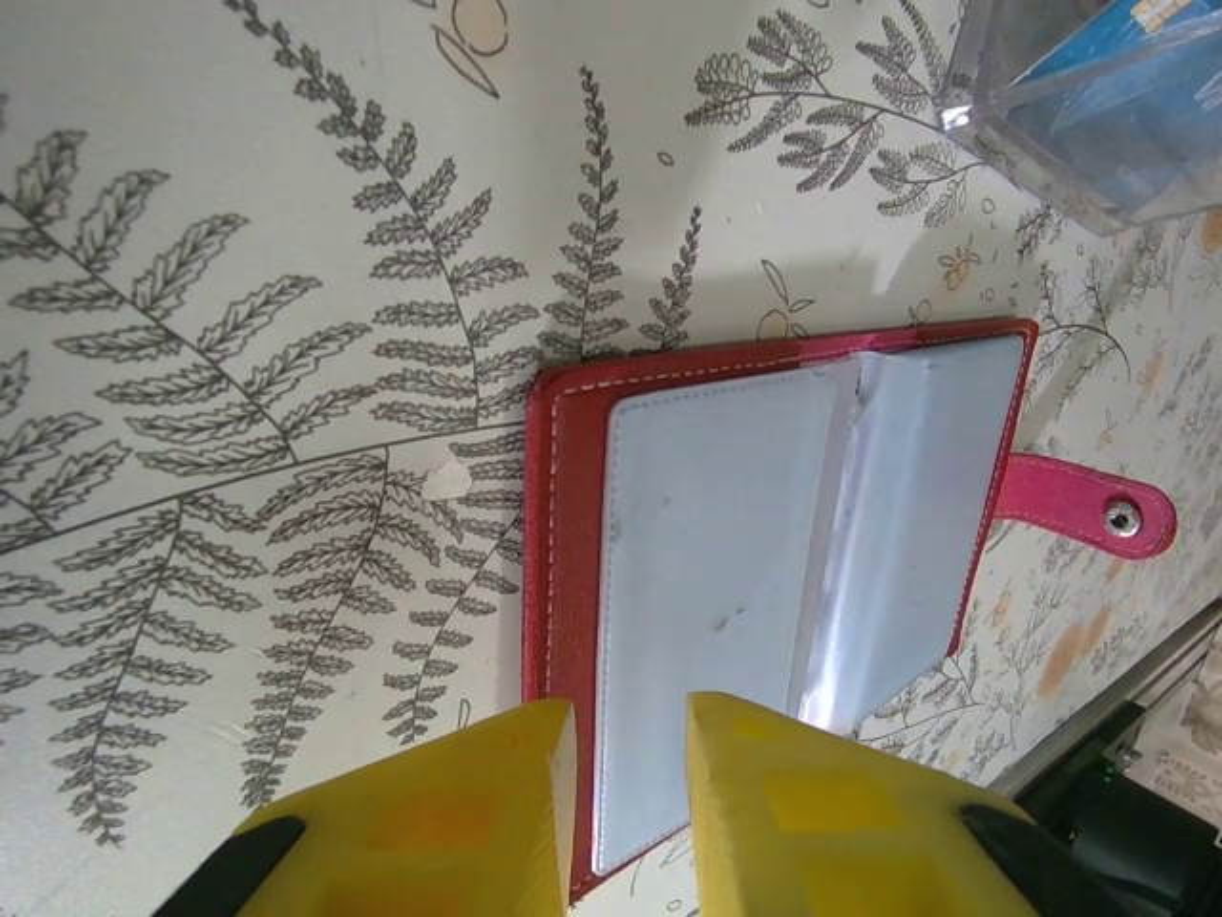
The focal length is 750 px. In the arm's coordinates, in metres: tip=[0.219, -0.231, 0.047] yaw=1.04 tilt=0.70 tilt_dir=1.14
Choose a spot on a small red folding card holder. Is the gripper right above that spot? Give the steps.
Small red folding card holder: pixel (1114, 514)
Going straight down, the gripper lands at: (492, 617)
Offset right in the image ≈ 0.172 m
Offset up in the image ≈ -0.026 m (as if seen from straight overhead; perspective puts the point's pixel above the landing spot)
Image right, in the arm's axes = (cos(yaw), sin(yaw)) = (cos(1.04), sin(1.04)) = (0.506, 0.862)
Image up, in the arm's axes = (-sin(yaw), cos(yaw)) = (-0.862, 0.506)
Move = offset right · image right + offset up · image up = 0.172 · (0.506, 0.862) + (-0.026) · (-0.862, 0.506) = (0.109, 0.135) m
Target = tip + move = (0.219, -0.231) + (0.109, 0.135) = (0.328, -0.096) m
Distance to move = √(0.109² + 0.135²) = 0.174 m
Lined up (within 0.02 m)? 0.174 ≥ 0.02, so no
